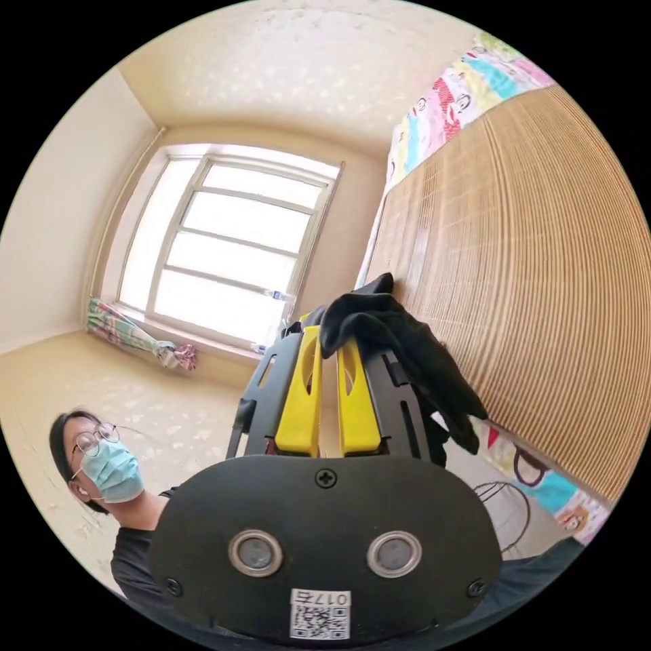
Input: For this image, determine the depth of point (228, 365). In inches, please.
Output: The depth is 58.0 in.
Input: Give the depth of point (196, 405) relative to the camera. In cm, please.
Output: Estimated at 112.8 cm.
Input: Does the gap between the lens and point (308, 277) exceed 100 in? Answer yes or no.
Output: No
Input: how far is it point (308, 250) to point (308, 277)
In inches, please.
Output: Close to 8.9 in.
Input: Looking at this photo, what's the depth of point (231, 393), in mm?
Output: That's 1433 mm.
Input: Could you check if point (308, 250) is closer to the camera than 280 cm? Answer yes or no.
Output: Yes
